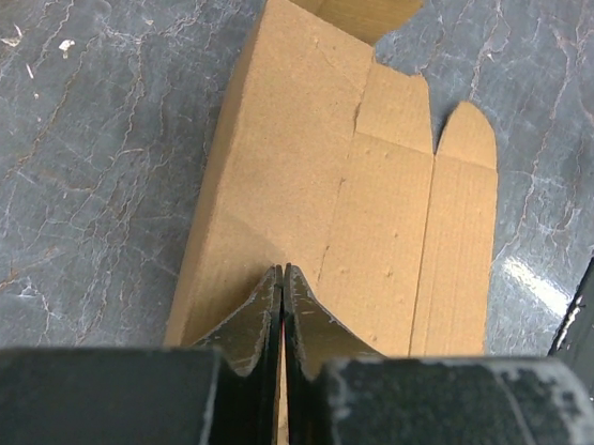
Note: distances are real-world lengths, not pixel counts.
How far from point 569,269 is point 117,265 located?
0.990 feet

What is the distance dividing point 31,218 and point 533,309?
31.1cm

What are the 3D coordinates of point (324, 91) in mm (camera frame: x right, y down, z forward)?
(11, -52, 165)

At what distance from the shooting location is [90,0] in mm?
225

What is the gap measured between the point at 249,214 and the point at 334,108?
0.184ft

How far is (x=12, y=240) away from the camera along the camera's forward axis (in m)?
0.199

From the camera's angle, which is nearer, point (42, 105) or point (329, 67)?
point (329, 67)

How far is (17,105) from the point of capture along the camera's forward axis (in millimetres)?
207

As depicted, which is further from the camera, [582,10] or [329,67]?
[582,10]

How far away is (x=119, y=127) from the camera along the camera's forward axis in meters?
0.221

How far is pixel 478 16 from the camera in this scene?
0.308 meters

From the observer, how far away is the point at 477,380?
0.107 ft

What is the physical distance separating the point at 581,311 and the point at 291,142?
266 millimetres

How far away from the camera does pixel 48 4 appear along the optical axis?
21.8 centimetres

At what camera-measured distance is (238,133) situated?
14.5 centimetres

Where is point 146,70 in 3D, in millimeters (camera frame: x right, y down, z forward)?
(-83, -84, 229)

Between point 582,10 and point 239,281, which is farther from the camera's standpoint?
point 582,10

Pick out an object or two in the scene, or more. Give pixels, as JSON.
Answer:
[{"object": "paper box", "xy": [367, 202]}]
